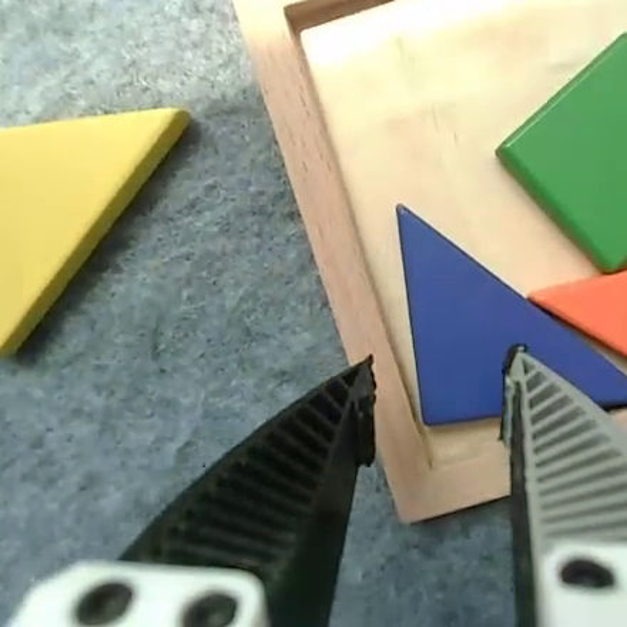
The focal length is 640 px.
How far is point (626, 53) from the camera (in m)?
0.129
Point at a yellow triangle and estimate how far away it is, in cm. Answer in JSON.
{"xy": [42, 188], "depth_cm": 13.4}
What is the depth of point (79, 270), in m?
0.145
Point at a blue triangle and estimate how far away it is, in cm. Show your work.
Position in the image: (469, 317)
Opposite edges: (433, 423), (525, 299)
Span in pixels = √((525 − 433)² + (423 − 299)²) = 154 px
Actual span ≈ 3.2 cm
Depth = focal length × actual span ÷ span in pixels = 640 × 3.2 ÷ 154 = 13.3 cm
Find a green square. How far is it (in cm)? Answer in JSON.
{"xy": [617, 153], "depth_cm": 13.0}
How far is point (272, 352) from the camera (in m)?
0.145
